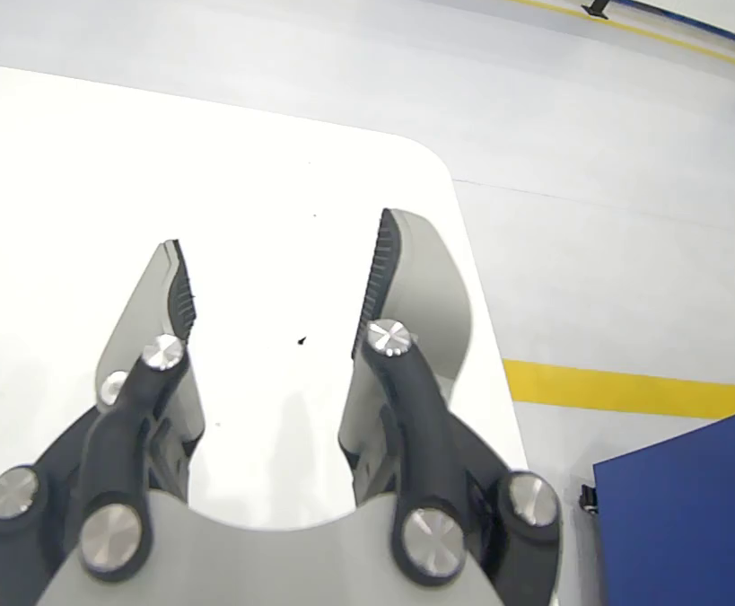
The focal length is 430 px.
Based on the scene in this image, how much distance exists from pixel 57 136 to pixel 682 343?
1592 millimetres

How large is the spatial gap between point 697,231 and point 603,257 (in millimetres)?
532

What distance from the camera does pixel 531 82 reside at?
6.496 ft

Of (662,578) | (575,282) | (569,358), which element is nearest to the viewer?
(662,578)

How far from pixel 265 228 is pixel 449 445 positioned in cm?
26.5

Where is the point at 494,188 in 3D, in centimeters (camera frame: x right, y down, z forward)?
(40.4, -37.5, 149.1)

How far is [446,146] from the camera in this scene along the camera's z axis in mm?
1533

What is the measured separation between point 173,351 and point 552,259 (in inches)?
56.51

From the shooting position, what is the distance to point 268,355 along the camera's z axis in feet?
0.866

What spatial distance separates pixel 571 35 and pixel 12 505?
10.032ft

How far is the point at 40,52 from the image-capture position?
1197mm

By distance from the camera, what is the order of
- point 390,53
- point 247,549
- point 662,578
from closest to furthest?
point 247,549 → point 662,578 → point 390,53

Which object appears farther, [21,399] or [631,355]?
[631,355]

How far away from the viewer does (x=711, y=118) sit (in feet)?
7.632

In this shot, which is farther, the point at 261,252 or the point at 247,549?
the point at 261,252

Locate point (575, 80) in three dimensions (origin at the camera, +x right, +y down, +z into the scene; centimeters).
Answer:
(98.7, -105.1, 211.4)

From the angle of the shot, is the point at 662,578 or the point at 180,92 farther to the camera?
the point at 180,92

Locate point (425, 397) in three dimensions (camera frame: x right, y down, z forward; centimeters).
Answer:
(1.0, 1.8, 8.6)

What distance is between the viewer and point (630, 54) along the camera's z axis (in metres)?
2.512

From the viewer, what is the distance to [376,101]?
156.1cm

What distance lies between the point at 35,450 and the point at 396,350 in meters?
0.210

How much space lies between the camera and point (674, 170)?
1910 millimetres

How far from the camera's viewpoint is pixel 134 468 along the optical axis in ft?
0.216
